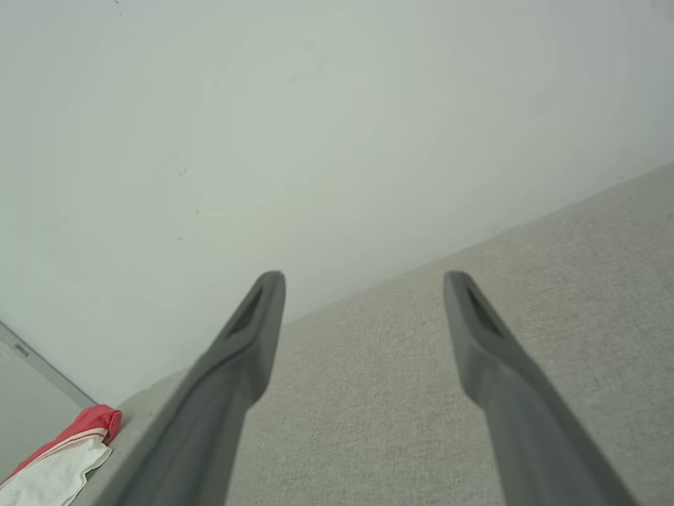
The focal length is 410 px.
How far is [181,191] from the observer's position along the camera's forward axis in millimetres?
707

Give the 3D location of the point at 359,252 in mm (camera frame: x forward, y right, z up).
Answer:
(692, 40, 1)

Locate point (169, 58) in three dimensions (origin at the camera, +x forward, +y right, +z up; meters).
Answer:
(0.599, -0.245, 0.284)

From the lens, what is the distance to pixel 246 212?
0.701 metres

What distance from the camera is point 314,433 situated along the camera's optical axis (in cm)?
32.2

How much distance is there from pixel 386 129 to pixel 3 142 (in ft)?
2.259

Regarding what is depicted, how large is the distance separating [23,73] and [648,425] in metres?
0.894

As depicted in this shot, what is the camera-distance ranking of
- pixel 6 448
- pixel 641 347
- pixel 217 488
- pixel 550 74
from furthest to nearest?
pixel 6 448 > pixel 550 74 > pixel 641 347 > pixel 217 488

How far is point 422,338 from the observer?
34.3 centimetres

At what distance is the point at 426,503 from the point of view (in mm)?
222

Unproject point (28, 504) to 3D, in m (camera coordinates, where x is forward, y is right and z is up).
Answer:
(0.483, -0.377, -0.307)

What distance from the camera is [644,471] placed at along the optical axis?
172 mm

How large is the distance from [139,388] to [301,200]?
710 mm

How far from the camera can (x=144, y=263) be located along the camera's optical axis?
31.84 inches

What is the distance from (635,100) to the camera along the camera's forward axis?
49.4cm

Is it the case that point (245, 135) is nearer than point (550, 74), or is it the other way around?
point (550, 74)

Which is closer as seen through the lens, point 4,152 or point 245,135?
point 245,135

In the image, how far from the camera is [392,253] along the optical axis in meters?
0.682

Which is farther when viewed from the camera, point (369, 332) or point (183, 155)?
point (183, 155)

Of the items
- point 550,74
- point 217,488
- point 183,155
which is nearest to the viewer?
point 217,488

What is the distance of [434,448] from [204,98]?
0.577 m

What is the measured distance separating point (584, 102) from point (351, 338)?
43.5cm

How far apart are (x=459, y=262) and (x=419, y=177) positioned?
220 millimetres
